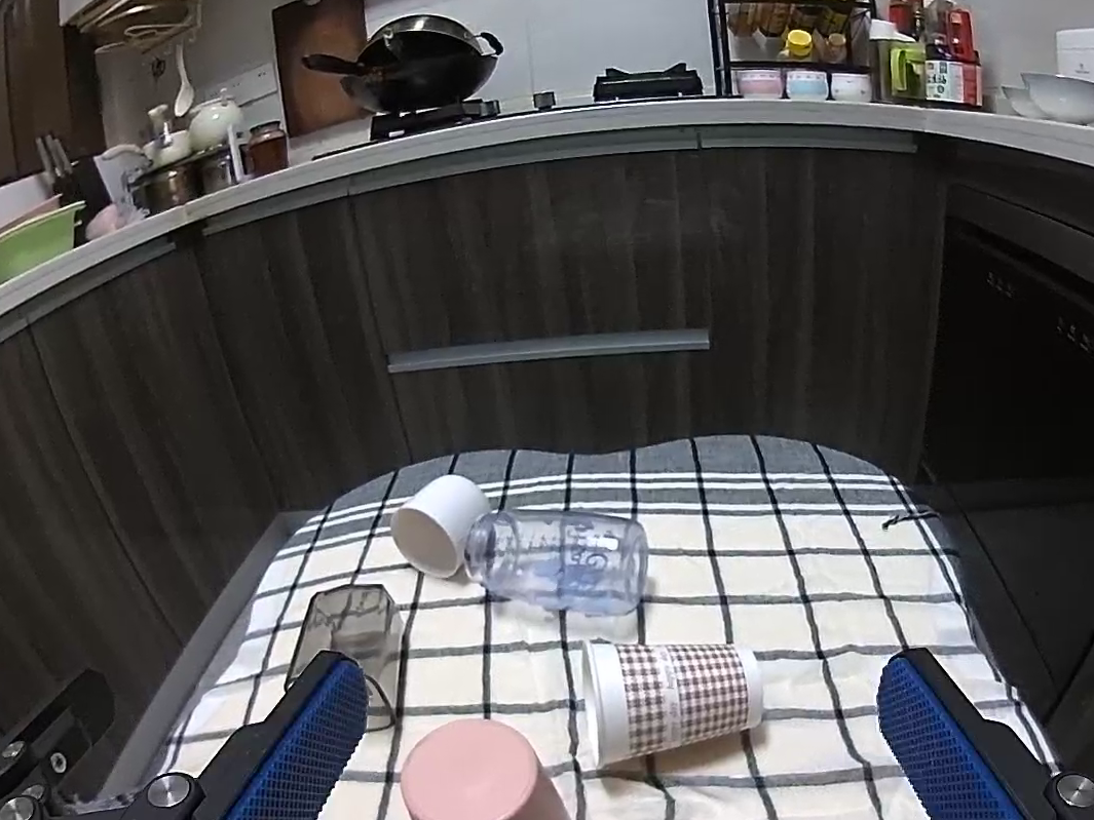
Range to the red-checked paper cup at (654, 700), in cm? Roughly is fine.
31
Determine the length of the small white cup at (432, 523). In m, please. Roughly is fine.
0.08
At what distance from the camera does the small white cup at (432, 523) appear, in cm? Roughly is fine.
46
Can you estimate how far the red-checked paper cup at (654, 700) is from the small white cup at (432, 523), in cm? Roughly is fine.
23
